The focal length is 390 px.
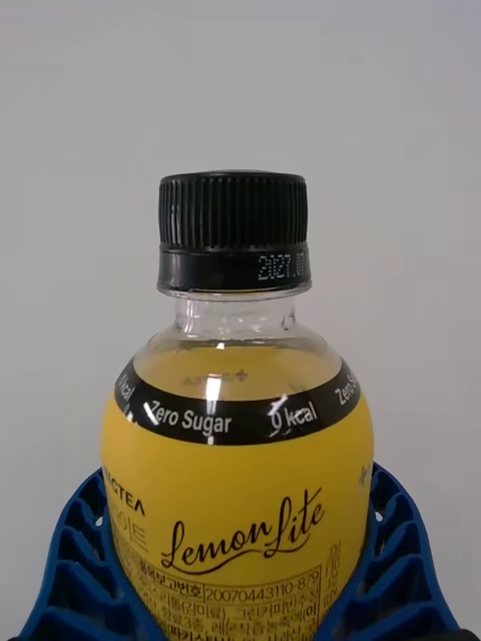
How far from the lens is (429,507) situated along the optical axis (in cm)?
25.0

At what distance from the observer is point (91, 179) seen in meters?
0.27

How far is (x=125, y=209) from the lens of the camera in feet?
0.88

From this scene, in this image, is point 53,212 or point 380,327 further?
point 53,212

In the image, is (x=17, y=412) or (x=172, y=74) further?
(x=17, y=412)

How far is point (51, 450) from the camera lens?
309 mm

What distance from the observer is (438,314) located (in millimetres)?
238

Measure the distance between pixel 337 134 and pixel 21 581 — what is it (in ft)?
1.42

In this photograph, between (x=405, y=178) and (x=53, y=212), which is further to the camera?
(x=53, y=212)

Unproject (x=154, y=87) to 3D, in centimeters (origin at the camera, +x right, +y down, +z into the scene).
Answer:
(-5.5, -15.2, 25.3)

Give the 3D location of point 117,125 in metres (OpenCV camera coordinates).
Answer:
(-0.081, -0.130, 0.259)

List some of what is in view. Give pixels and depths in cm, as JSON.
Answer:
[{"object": "plain pale wall", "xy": [79, 150], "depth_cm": 26.7}]

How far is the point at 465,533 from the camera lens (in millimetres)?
248

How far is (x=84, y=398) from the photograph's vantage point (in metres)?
0.30

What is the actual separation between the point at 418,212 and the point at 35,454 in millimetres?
330

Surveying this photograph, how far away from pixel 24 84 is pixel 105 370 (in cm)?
20.4

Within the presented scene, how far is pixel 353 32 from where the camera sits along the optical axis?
0.766 feet

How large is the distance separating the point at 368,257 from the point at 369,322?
0.04 meters
